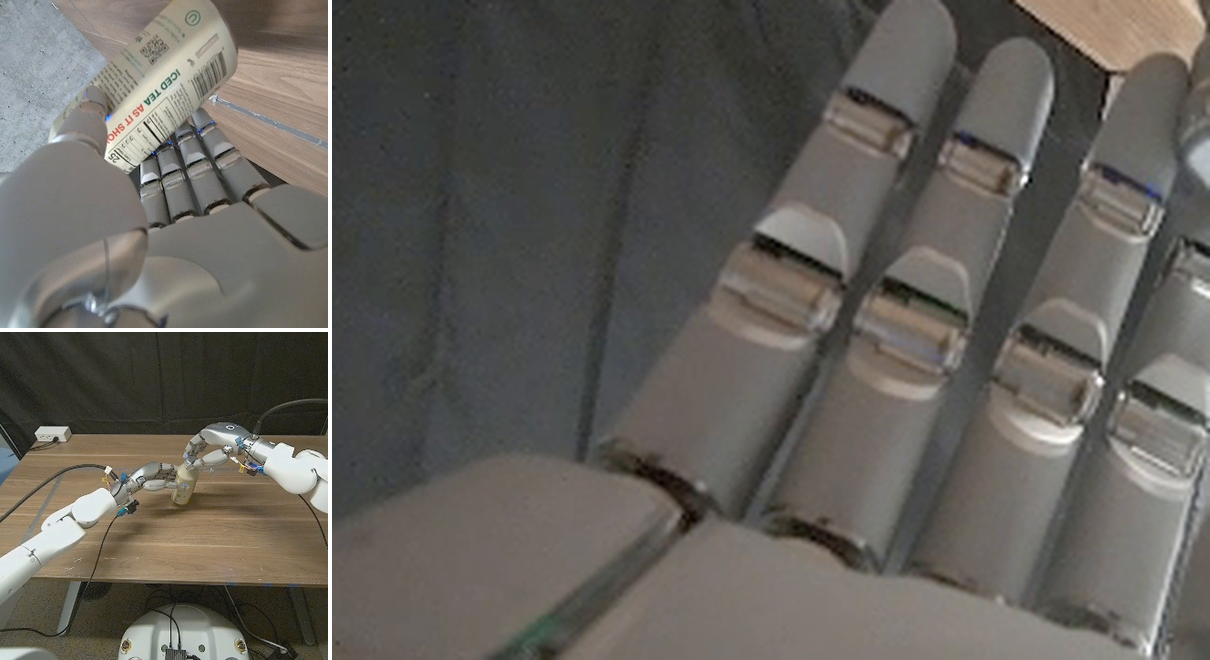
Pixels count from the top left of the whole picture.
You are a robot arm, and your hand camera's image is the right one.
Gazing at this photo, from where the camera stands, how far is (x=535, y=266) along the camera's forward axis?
54.3 cm

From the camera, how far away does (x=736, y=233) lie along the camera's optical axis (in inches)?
23.42

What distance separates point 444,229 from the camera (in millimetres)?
521

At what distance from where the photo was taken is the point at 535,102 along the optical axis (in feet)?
1.737

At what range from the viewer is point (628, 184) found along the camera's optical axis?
21.95 inches

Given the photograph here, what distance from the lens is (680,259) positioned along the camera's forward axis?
580 millimetres

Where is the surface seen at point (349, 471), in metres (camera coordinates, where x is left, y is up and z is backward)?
(0.204, -0.071, -0.521)

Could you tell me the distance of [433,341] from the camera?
52.7 cm

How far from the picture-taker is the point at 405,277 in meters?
0.518

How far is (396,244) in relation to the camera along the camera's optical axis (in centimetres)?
51.4
